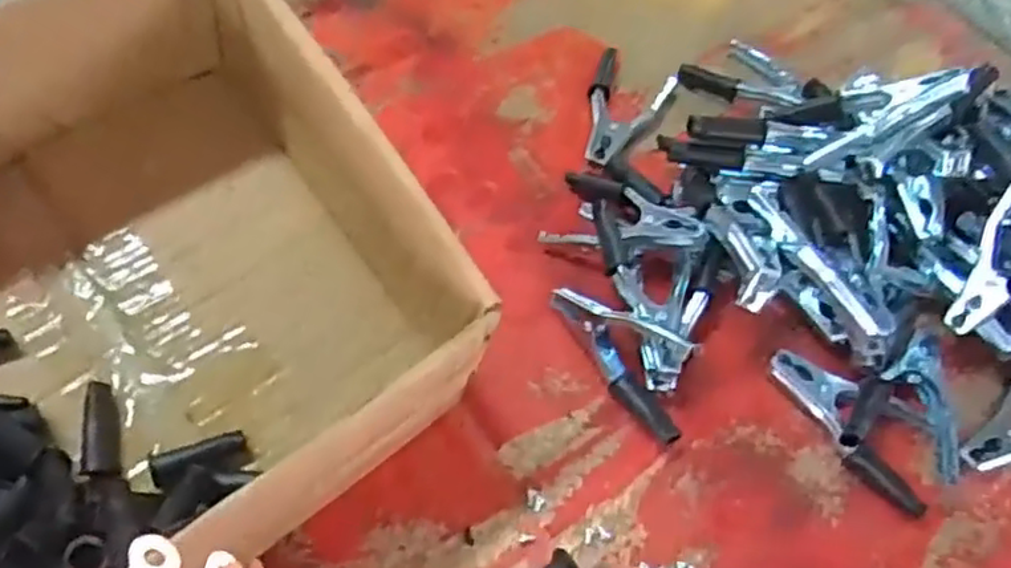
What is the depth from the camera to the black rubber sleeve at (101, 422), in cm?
54.5
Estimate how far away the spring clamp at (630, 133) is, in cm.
77.2
